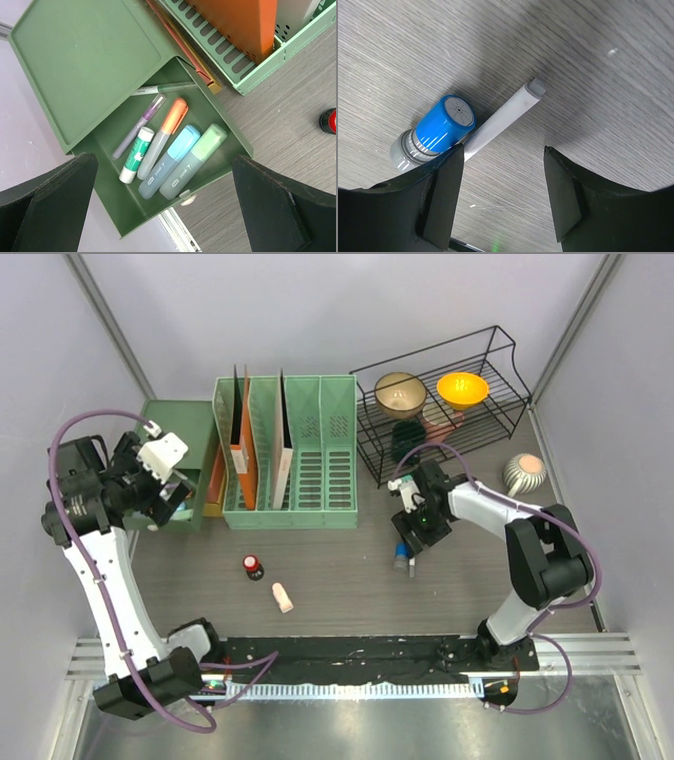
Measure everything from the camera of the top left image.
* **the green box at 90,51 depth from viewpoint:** 28 cm
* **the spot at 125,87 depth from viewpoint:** 26 cm
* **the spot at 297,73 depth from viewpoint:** 38 cm
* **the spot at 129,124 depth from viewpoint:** 34 cm
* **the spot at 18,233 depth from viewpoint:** 7 cm
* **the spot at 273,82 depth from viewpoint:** 40 cm
